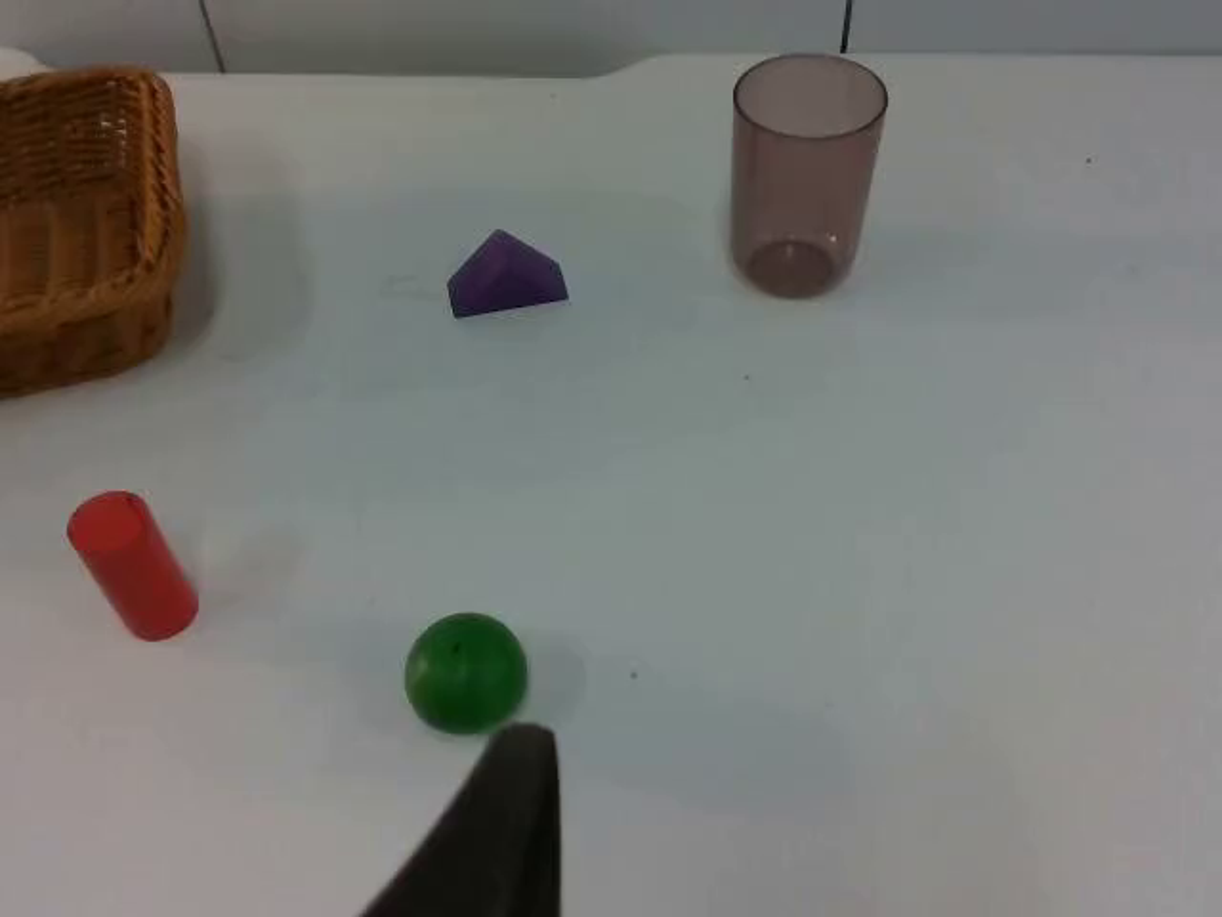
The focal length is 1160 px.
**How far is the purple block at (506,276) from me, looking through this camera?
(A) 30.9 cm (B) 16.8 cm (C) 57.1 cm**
(C)

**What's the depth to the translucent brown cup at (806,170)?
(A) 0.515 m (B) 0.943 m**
(A)

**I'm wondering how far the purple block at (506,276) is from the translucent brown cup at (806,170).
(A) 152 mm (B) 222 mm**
(A)

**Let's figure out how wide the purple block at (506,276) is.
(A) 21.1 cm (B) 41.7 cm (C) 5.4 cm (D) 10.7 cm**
(C)

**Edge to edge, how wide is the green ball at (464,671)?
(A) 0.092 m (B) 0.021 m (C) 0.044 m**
(C)

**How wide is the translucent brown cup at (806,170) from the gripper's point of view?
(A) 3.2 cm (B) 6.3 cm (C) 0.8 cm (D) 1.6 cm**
(B)

